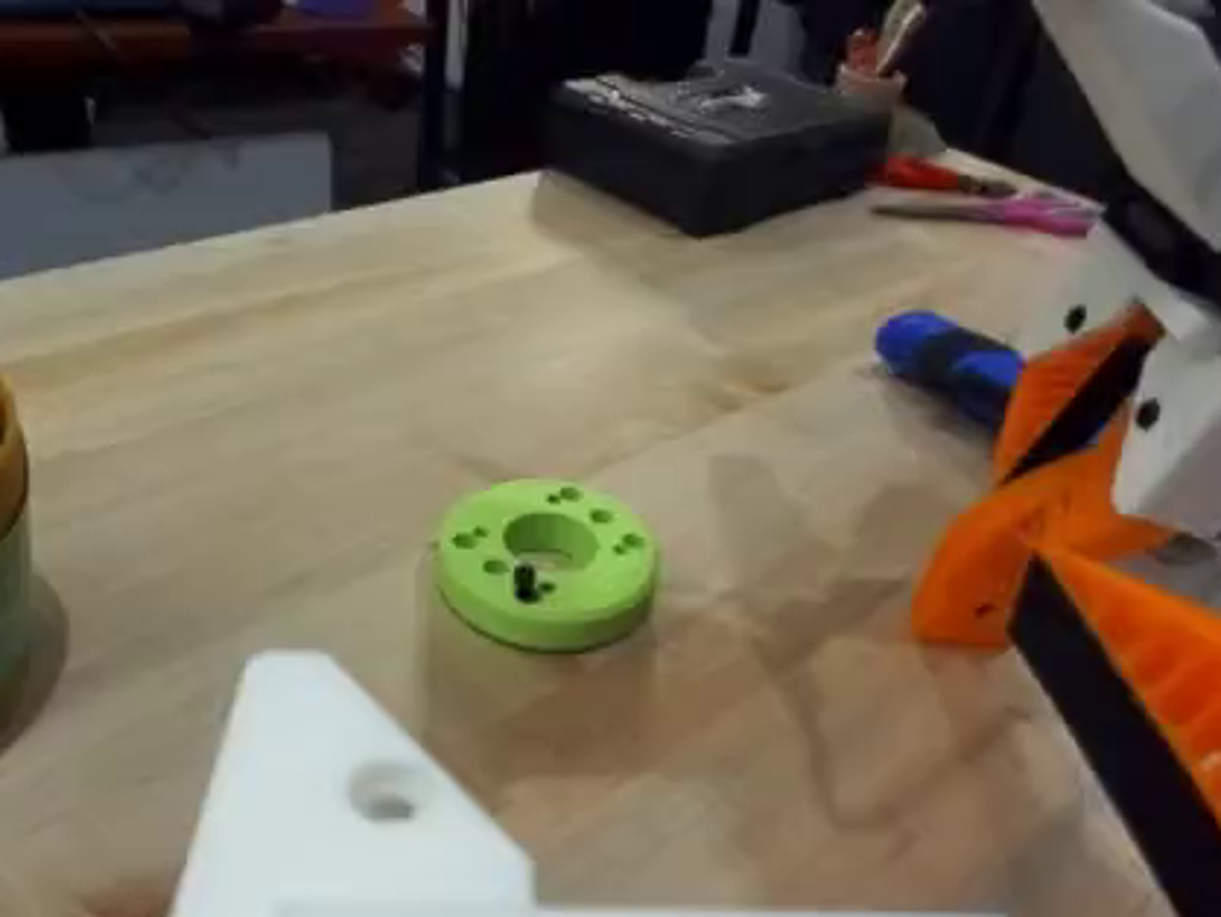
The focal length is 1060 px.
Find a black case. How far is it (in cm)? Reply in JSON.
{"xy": [728, 132], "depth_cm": 73.5}
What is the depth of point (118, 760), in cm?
34.5
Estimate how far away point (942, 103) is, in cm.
166.3
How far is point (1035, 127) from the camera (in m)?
1.55
